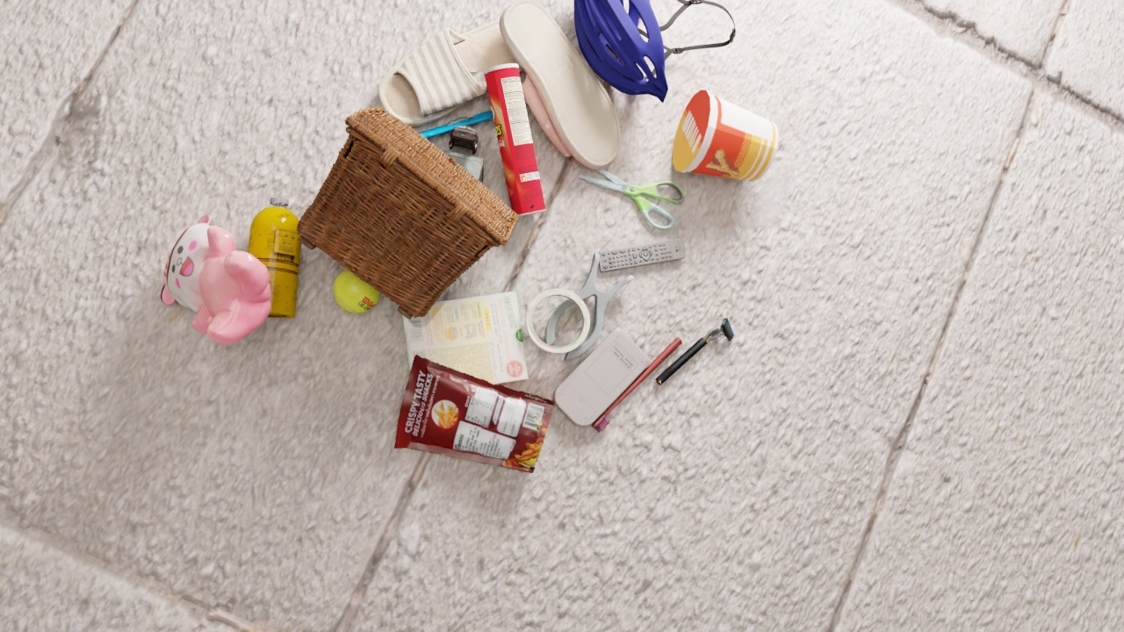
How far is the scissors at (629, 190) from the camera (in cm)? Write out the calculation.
Edges: (582, 174), (666, 230)
Physical size across the line of sight ≈ 15.6 cm
Size in the image = √((666 − 582)² + (230 − 174)²) = 101 px
Focal length ≈ 810 px
Distance from the camera = focal length × physical size / size in the image = 810 × 15.6 / 101 = 125.1 cm
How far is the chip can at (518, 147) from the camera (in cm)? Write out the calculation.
Edges: (500, 64), (529, 213)
Physical size across the line of sight ≈ 22.2 cm
Size in the image = √((529 − 500)² + (213 − 64)²) = 152 px
Distance from the camera = focal length × physical size / size in the image = 810 × 22.2 / 152 = 118.3 cm
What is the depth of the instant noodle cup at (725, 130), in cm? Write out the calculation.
Edges: (678, 125), (768, 166)
Physical size across the line of sight ≈ 15.0 cm
Size in the image = √((768 − 678)² + (166 − 125)²) = 99 px
Distance from the camera = focal length × physical size / size in the image = 810 × 15.0 / 99 = 122.7 cm
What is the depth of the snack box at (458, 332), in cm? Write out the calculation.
Edges: (405, 337), (522, 337)
Physical size across the line of sight ≈ 17.1 cm
Size in the image = 522 − 405 = 117 px
Distance from the camera = focal length × physical size / size in the image = 810 × 17.1 / 117 = 118.4 cm
